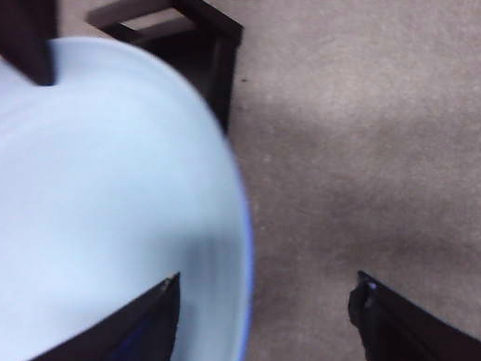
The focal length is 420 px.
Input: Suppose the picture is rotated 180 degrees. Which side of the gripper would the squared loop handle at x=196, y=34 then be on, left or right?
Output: right
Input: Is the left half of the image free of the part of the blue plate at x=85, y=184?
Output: no
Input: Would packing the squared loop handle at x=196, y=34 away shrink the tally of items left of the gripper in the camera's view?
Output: yes
